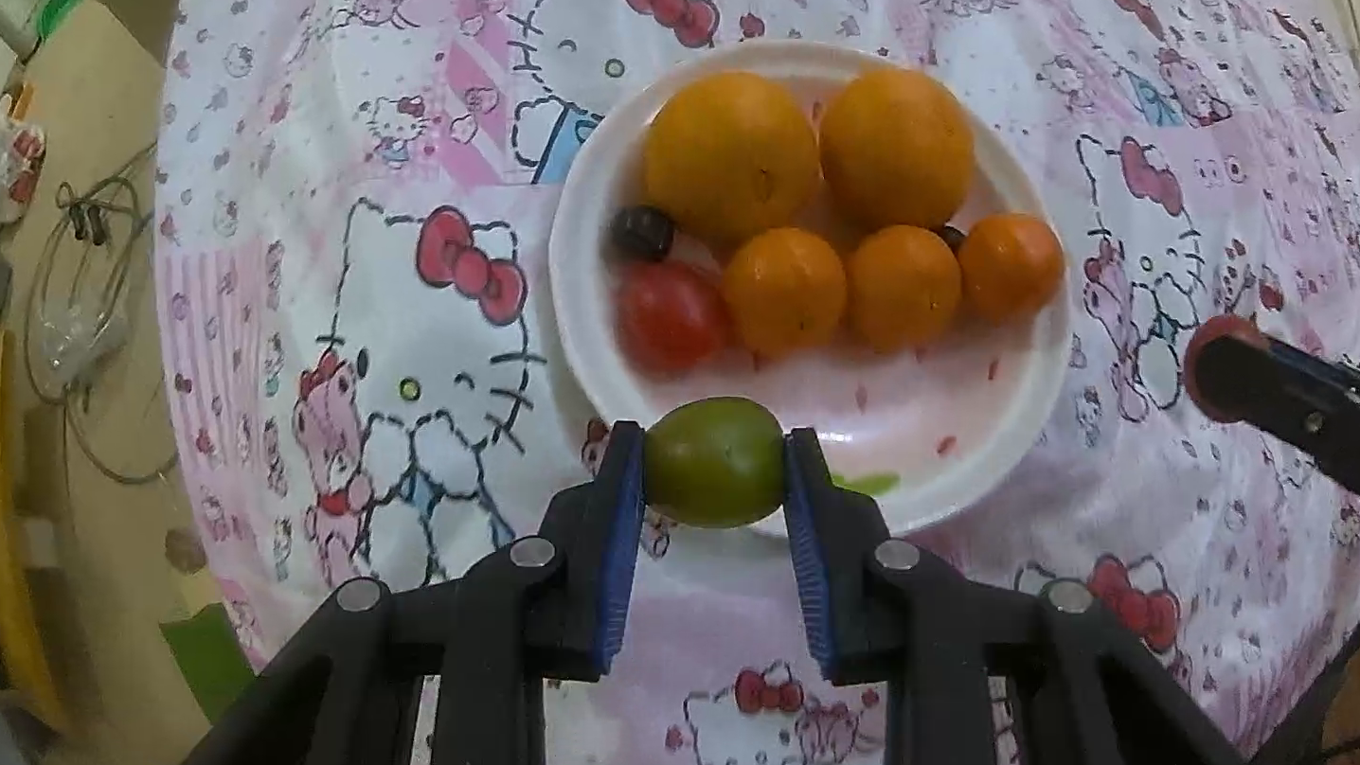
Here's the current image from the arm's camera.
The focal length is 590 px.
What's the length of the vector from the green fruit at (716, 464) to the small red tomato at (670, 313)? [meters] about 0.081 meters
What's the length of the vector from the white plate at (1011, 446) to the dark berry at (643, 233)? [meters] about 0.148 meters
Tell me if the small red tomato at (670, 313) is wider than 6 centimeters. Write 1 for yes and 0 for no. 0
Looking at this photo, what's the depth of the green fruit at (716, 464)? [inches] about 4.3 inches
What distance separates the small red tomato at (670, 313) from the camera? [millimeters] about 185 millimeters
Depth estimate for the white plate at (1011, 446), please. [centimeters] about 18.1 centimeters
